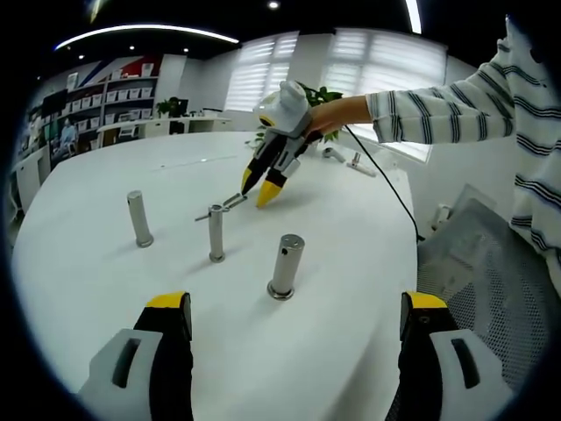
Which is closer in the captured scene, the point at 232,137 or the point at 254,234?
the point at 254,234

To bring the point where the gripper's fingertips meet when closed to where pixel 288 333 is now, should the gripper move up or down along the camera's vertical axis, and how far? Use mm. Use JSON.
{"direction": "down", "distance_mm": 43}

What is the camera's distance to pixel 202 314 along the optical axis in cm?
13.0

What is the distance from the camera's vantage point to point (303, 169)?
60.2 cm

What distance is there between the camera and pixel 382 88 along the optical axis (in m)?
1.830

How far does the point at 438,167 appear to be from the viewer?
1726 millimetres

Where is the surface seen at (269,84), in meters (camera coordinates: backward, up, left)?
(-2.808, 2.385, 0.435)

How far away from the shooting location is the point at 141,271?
140 mm

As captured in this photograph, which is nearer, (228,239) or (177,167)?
(228,239)

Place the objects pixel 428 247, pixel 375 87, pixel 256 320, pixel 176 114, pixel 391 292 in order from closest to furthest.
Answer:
1. pixel 256 320
2. pixel 391 292
3. pixel 428 247
4. pixel 375 87
5. pixel 176 114

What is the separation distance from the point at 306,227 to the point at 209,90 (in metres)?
5.291

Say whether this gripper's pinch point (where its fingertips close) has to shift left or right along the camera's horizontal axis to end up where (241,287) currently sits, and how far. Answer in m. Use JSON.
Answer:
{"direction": "left", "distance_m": 0.054}

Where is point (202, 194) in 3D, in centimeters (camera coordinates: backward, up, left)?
(-31.2, 3.7, 16.5)

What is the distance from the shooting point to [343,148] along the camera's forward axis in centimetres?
158.3

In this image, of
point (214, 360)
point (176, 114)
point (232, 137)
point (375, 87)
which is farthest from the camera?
point (176, 114)

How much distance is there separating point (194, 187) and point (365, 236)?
33.5 centimetres

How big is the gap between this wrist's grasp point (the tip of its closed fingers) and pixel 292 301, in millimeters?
59

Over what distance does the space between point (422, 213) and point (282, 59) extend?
3.384 meters

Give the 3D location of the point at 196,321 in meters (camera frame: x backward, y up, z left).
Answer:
(-0.122, -0.090, 0.081)

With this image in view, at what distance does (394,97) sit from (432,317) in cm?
31.4

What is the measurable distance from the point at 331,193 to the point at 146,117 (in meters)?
5.209

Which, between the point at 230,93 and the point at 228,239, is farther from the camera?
the point at 230,93

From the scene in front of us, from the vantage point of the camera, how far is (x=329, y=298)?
0.179 m

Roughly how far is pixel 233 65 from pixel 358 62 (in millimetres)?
3004

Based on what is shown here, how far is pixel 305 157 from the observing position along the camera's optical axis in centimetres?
80.9

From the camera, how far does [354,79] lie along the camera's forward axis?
6.542 feet

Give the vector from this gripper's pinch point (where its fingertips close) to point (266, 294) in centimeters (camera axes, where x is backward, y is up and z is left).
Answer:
(-5.3, -1.9, 3.0)
